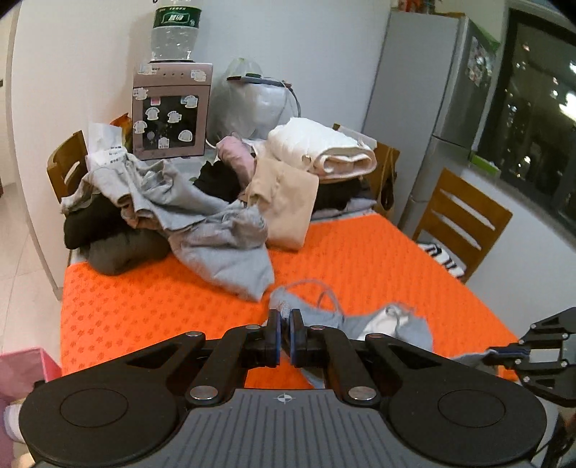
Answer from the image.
depth to the folded beige garment at pixel column 288, row 205: 0.521 m
the rolled cream blanket at pixel column 324, row 151 distance from the wooden chair at pixel column 464, row 223: 0.894 m
the wooden chair at pixel column 464, row 223 range from camera: 1.030 m
depth reading for the upturned bottle at pixel column 174, row 32: 0.621 m
